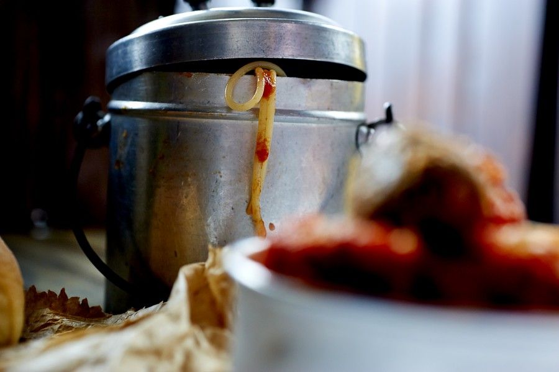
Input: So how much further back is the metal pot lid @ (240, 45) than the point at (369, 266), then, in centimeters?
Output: 13.5
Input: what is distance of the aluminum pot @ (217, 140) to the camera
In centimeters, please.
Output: 36.9
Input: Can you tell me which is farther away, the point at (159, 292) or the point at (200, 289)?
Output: point at (159, 292)
